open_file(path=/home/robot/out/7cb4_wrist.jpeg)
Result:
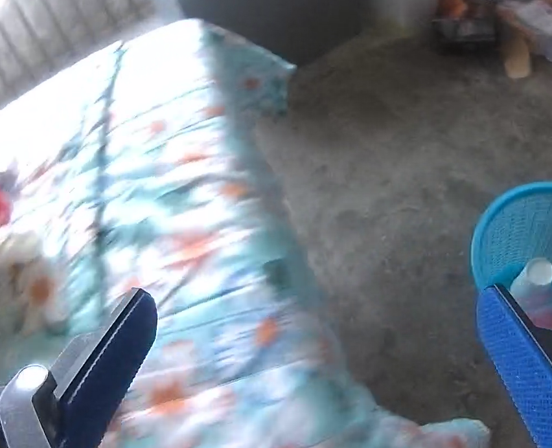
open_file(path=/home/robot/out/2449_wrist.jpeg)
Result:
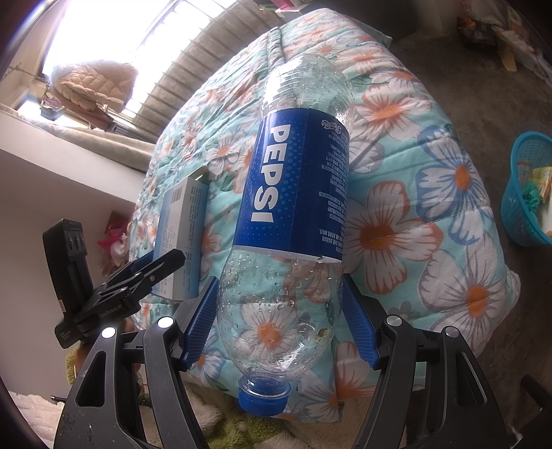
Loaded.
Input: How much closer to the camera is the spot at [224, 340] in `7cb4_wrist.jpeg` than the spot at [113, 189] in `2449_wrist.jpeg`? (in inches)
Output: 32.1 inches
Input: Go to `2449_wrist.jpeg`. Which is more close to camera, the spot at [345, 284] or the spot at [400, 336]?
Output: The spot at [400, 336]
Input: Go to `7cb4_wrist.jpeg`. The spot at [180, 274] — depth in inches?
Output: 9.5 inches
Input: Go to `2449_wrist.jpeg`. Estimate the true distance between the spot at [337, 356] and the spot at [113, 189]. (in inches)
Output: 58.1 inches
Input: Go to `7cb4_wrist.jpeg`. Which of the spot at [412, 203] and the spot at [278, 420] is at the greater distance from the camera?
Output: The spot at [412, 203]
